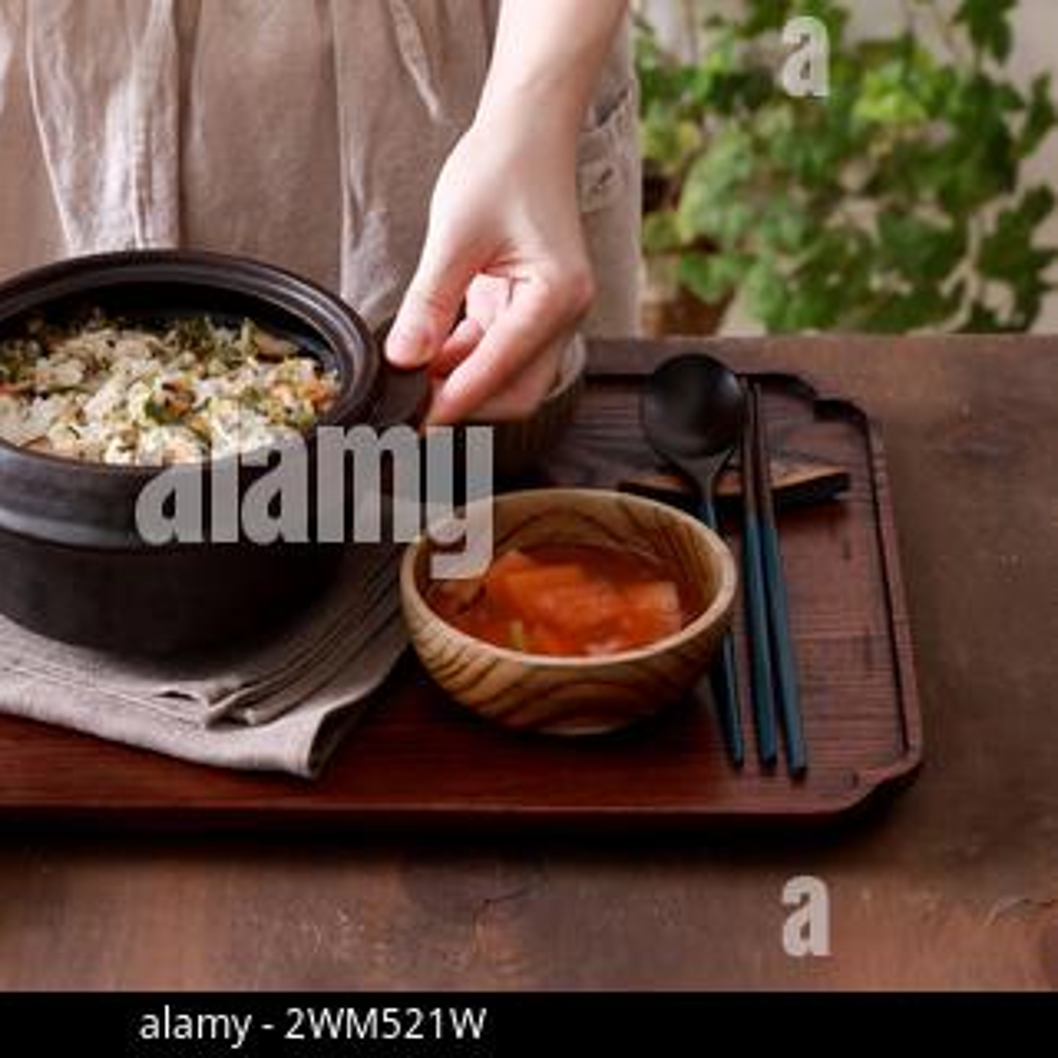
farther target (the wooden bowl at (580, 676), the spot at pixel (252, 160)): The spot at pixel (252, 160).
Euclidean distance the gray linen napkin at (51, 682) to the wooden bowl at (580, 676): 0.22m.
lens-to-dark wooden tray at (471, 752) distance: 1.32m.
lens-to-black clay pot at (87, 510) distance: 1.27m.
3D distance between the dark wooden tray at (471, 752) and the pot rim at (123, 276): 0.27m.
